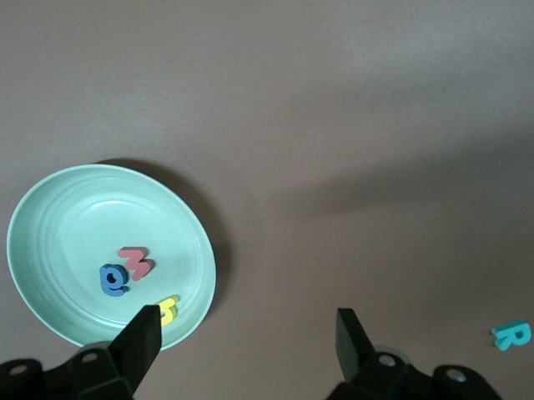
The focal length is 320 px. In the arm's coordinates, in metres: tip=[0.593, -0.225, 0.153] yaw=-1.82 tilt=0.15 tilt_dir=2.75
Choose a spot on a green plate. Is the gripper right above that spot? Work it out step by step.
Green plate: pixel (88, 212)
Spot straight below the gripper: (262, 228)
Error right in the image ≈ -0.169 m
Error up in the image ≈ 0.020 m
Image right, in the arm's axes = (cos(yaw), sin(yaw)) = (cos(-1.82), sin(-1.82)) = (-0.247, -0.969)
Image up, in the arm's axes = (-sin(yaw), cos(yaw)) = (0.969, -0.247)
Move = error right · image right + error up · image up = -0.169 · (-0.247, -0.969) + 0.020 · (0.969, -0.247) = (0.061, 0.159) m
New position = tip + move = (0.593, -0.225) + (0.061, 0.159) = (0.654, -0.066) m
Length of the move = √(0.061² + 0.159²) = 0.170 m
Lined up (within 0.02 m)? 0.170 ≥ 0.02, so no
